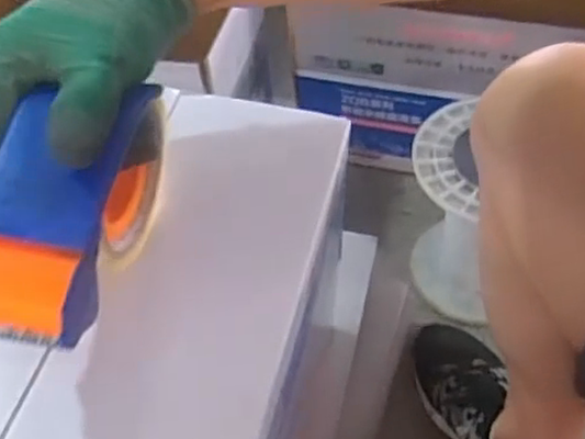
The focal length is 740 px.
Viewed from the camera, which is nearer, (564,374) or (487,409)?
(564,374)

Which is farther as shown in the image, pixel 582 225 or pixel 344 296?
pixel 344 296

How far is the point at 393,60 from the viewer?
93.9 cm

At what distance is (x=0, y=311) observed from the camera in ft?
1.004

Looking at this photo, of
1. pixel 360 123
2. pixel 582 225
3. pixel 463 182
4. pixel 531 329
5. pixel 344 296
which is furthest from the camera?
pixel 360 123

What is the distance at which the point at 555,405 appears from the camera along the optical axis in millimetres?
621

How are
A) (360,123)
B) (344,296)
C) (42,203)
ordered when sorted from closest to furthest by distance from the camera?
(42,203) → (344,296) → (360,123)

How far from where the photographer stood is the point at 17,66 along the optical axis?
1.166ft

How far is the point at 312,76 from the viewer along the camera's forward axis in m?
0.995

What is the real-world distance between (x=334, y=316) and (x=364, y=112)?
39.6 cm

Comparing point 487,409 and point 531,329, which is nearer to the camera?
point 531,329

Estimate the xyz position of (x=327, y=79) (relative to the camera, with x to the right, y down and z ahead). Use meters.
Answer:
(0.047, -0.186, 0.991)

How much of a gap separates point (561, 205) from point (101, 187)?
0.988 feet

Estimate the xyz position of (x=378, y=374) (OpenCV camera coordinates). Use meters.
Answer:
(0.086, 0.157, 0.750)

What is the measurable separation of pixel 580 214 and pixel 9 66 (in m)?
0.352

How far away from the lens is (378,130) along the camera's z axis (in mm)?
1039

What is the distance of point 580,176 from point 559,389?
8.31 inches

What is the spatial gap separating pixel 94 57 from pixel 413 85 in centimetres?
67.2

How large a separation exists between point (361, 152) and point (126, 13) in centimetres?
74.5

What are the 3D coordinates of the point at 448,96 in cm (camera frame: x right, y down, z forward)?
(19.9, -15.8, 95.3)

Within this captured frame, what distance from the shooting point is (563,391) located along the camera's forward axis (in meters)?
0.604

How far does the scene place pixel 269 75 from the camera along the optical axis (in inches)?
44.40

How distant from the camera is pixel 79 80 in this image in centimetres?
33.5
